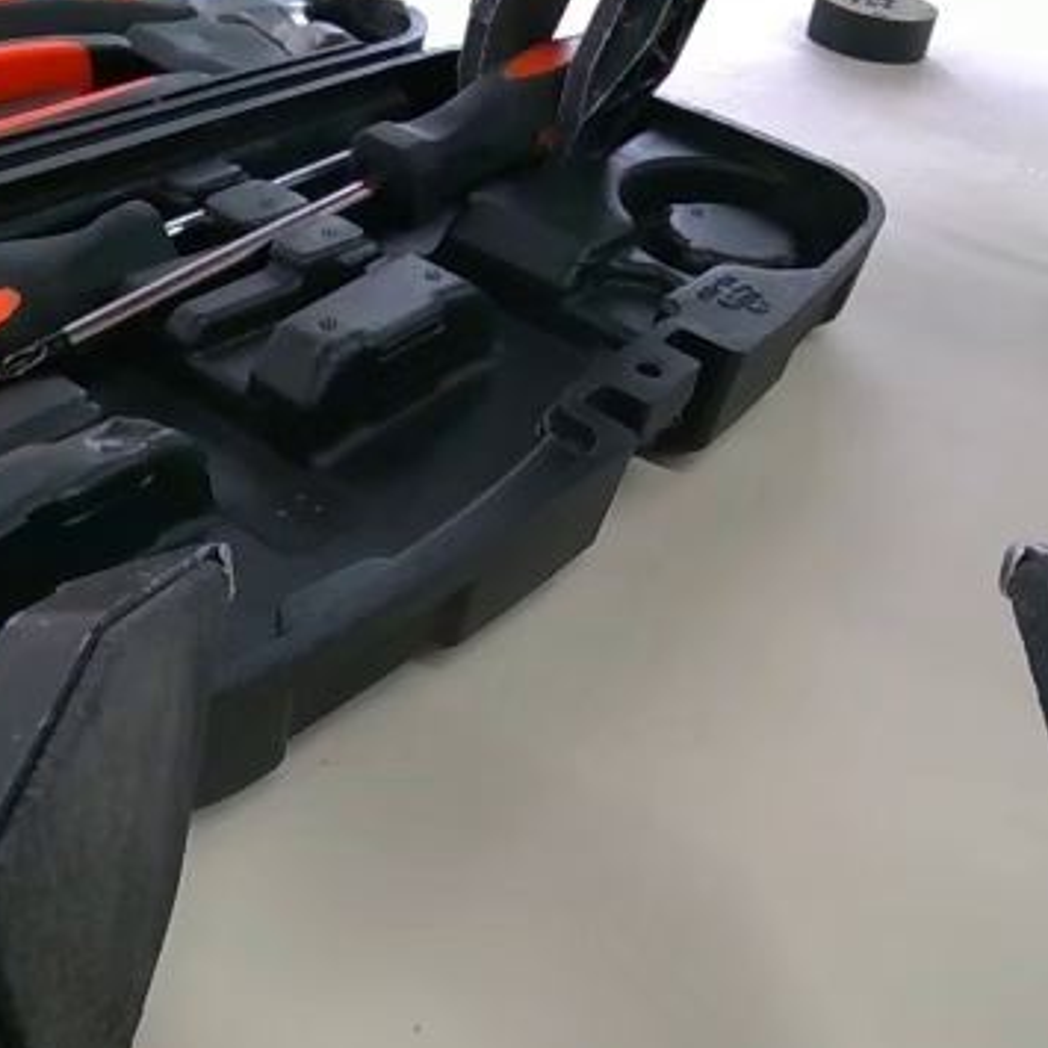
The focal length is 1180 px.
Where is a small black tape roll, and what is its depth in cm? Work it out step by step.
Location: (875, 19)
Opposite edges: (814, 8), (931, 38)
Span in pixels = sqrt((931 - 814)**2 + (38 - 8)**2) = 121 px
Actual span ~ 4.9 cm
Distance from the camera = focal length * actual span / span in pixels = 1180 * 4.9 / 121 = 47.8 cm
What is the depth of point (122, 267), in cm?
23.8
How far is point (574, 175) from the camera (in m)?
0.285
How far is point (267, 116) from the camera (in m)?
0.288
